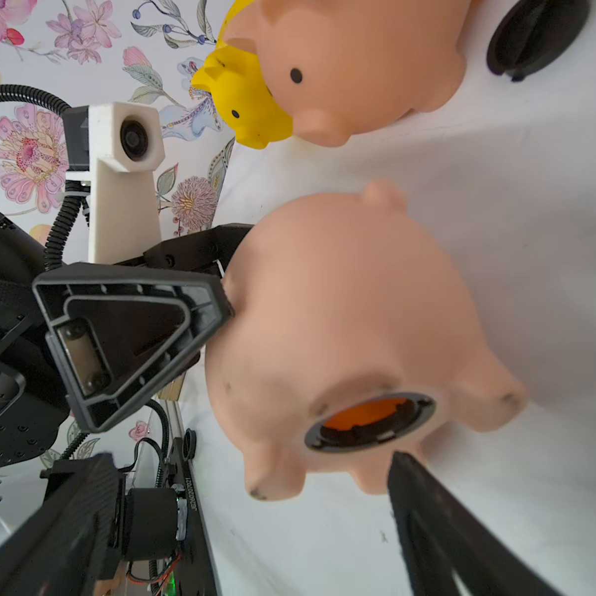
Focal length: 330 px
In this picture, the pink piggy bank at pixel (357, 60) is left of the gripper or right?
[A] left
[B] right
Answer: B
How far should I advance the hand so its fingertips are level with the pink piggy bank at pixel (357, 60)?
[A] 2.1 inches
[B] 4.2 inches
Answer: B
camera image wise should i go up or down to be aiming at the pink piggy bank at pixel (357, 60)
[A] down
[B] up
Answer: B
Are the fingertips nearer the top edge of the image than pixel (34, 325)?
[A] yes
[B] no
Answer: B
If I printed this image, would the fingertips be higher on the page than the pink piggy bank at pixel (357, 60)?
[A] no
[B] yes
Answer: A
